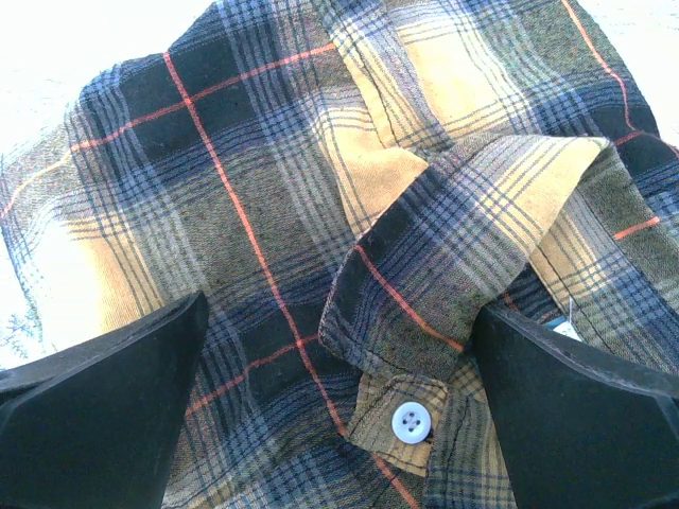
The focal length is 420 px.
Input: please estimate depth for the spot at pixel <399, 172>
A. 43 mm
B. 142 mm
C. 79 mm
Output: B
Input: Is the spot at pixel <637, 429> more than 51 mm from where the picture was taken?
A. Yes
B. No
Output: A
Input: what depth is the spot at pixel <460, 73> at
A. 84 mm
B. 161 mm
Output: B
Input: What distance is the spot at pixel <272, 52> from the camera at?
A. 67 mm
B. 317 mm
C. 31 mm
D. 146 mm
Output: D
Input: how about the spot at pixel <111, 119>, is it farther than 59 mm from the camera
A. Yes
B. No
Output: A
Input: depth from camera for the spot at pixel <639, 202>
A. 25 mm
B. 45 mm
C. 141 mm
D. 79 mm
Output: C
